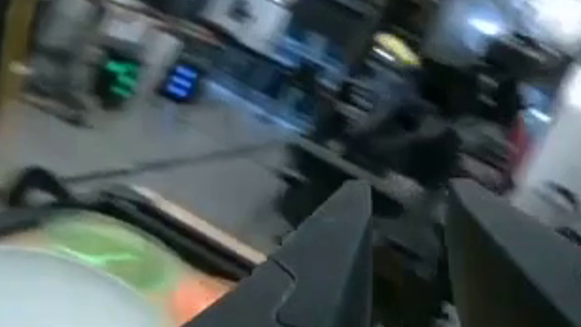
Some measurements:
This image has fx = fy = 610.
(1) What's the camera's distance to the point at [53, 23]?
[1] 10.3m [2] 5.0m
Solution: [2] 5.0m
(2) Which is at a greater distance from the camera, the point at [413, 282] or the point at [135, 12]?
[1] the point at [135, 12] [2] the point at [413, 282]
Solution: [1] the point at [135, 12]
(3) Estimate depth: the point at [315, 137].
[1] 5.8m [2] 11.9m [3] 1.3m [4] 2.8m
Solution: [3] 1.3m
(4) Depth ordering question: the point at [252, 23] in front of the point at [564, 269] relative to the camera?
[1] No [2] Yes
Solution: [1] No
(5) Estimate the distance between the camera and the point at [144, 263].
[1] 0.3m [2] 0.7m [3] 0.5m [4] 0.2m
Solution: [2] 0.7m
